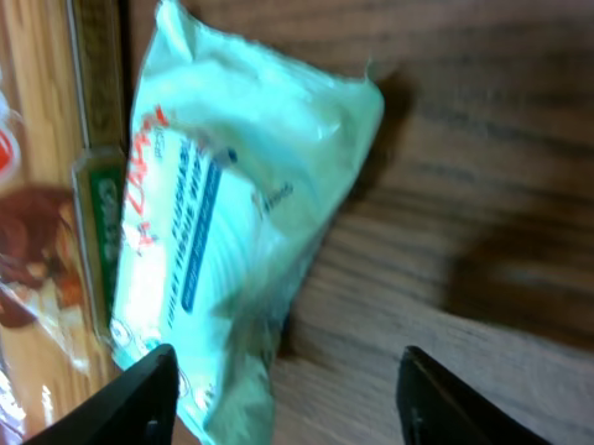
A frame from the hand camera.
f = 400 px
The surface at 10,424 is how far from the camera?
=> I'd say 0.153 meters.
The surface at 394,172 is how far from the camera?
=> I'd say 0.106 meters.
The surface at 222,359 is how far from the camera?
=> I'd say 0.112 meters.
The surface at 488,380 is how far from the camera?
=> I'd say 0.109 meters.
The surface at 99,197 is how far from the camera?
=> I'd say 0.140 meters.
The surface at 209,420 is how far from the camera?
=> I'd say 0.119 meters.
